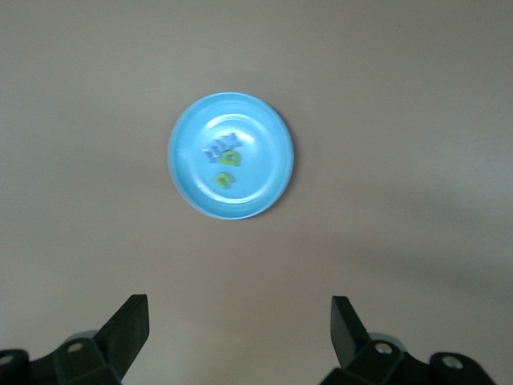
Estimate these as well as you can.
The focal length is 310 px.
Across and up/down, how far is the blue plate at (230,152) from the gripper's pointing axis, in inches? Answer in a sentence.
The alignment correction needed for the blue plate at (230,152) in gripper coordinates is 1.4 inches to the left and 4.0 inches up.
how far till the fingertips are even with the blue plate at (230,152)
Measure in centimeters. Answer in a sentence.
The blue plate at (230,152) lies ahead of the gripper tips, along the gripper axis, by 34.6 centimeters.
